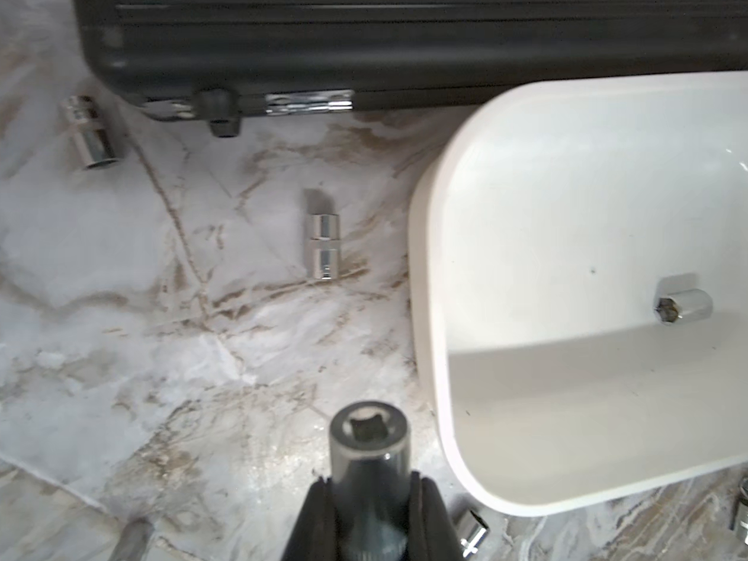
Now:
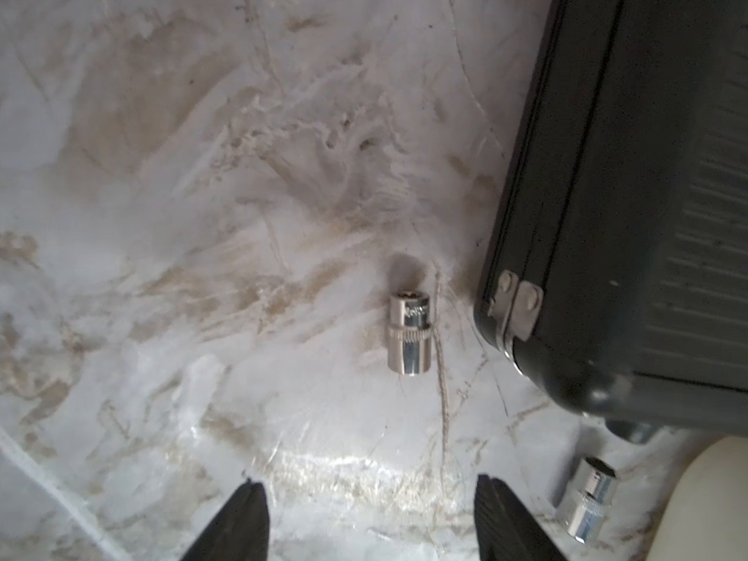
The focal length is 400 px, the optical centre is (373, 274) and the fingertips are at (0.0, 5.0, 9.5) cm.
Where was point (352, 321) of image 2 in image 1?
[49, 146]
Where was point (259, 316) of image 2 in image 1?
out of view
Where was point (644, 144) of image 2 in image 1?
out of view
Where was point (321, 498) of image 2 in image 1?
[89, 314]
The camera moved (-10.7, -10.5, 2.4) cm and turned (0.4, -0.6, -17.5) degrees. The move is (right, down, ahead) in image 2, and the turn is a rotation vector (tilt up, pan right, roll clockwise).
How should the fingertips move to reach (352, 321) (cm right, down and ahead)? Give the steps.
Same point in image 1: (49, 146)
Lens distortion: small
Corrected for the turn = (49, 146) rotated by (-0.4, 0.6, 17.5) degrees = (109, 60)
Shift in y = 60 - 321 = -261 px
Pixels from centre = 60 - 274 = -214 px
Depth = (focal length × move down - pixels from centre × move ahead) / shift = (400 × (-10.5) - (-214) × 2.4) / (-261) = (-4200 - (-513.6)) / (-261) = -3686.4 / (-261) = 14.1 cm
Right of the camera ≈ -0.8 cm
Down from the camera ≈ 1.5 cm
Offset = (right, down, depth) - fingertips = (-0.8, 1.5, 14.1) - (0.0, 5.0, 9.5) = (-0.8, -3.5, 4.6) cm
Between the fingers? no
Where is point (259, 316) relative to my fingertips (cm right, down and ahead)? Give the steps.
Same point in image 1: out of view, so can't triangulate
Depth by eye ≈ 14.3 cm
Right of the camera = (x - centre x) × depth / focal length = (259 - 373) × 14.3 / 400 = -4.1 cm
Down from the camera = (y - centre y) × depth / focal length = (316 - 274) × 14.3 / 400 = 1.5 cm
Offset = (right, down, depth) - fingertips = (-4.1, 1.5, 14.3) - (0.0, 5.0, 9.5) = (-4.1, -3.5, 4.8) cm
Between the fingers? no
